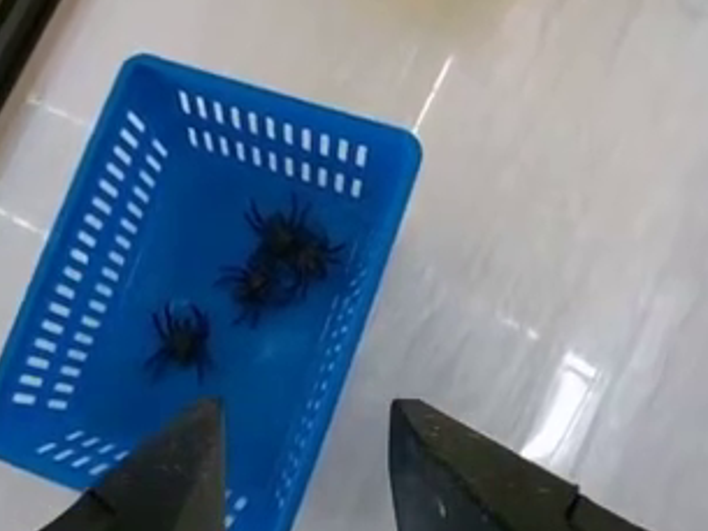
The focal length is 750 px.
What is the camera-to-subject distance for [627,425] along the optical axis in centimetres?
30.0

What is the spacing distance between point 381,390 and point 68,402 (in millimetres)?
126

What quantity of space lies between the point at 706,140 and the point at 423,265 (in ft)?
0.401

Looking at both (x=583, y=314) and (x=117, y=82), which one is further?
(x=583, y=314)

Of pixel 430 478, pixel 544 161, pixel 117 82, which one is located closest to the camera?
pixel 430 478

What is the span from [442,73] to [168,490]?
283 millimetres

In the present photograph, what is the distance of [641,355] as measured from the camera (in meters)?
0.305

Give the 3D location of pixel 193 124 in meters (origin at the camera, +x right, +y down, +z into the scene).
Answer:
(-0.065, -0.056, 0.297)

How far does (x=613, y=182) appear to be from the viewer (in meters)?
0.320

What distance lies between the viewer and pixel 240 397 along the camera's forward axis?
0.972 feet

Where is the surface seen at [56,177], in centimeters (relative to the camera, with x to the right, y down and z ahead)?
(-13.2, -3.9, 32.0)

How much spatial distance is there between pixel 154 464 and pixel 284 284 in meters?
0.226

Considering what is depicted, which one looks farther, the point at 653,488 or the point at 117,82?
the point at 653,488

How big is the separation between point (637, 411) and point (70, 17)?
29.4 centimetres

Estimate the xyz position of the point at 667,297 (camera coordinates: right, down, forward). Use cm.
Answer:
(11.9, 1.3, 31.0)

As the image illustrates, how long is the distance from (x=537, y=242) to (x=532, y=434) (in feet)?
0.249

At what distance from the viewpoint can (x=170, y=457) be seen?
0.265 ft

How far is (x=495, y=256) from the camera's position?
31.4cm

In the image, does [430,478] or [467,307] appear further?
[467,307]

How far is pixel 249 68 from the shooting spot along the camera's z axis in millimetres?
331

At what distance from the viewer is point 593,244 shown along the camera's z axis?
0.315 metres

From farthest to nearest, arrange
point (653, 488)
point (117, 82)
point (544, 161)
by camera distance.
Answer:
1. point (544, 161)
2. point (653, 488)
3. point (117, 82)

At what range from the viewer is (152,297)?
0.303 m
